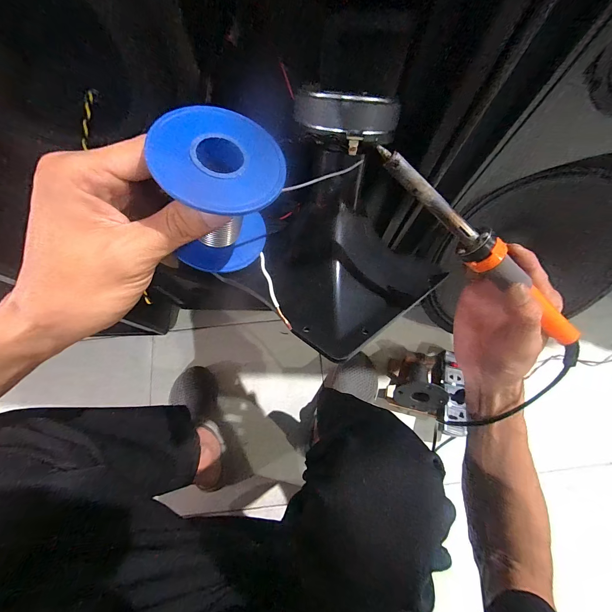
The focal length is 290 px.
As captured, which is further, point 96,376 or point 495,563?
point 96,376

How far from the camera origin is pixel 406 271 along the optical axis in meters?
0.29

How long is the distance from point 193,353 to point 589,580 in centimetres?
113.4

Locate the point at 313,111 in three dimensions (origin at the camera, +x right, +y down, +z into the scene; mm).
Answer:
(5, -140, 209)

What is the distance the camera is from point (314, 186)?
0.25 meters

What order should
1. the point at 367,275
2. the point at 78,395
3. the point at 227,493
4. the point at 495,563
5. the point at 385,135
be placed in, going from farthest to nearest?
the point at 78,395 > the point at 227,493 > the point at 495,563 > the point at 367,275 > the point at 385,135

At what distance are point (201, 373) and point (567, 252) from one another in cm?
77.2

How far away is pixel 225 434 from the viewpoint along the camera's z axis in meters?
0.64

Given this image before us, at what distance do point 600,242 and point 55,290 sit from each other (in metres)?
0.74

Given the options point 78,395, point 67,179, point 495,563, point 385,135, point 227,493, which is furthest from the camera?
point 78,395

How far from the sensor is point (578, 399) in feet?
2.54

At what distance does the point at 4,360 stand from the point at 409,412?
676 millimetres

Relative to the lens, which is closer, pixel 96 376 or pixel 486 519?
pixel 486 519

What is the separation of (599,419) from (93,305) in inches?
41.39

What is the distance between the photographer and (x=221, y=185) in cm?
13.7

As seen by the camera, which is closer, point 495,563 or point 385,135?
point 385,135

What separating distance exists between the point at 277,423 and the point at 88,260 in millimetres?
597

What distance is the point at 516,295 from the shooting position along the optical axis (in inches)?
8.00

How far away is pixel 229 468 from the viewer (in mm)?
617

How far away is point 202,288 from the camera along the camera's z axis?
0.66 metres

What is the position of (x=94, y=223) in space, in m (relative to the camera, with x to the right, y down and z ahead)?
(-0.101, -0.040, 0.140)

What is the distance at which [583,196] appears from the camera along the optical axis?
47.7 centimetres

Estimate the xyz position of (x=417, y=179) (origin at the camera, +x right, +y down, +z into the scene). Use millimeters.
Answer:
(71, -81, 186)
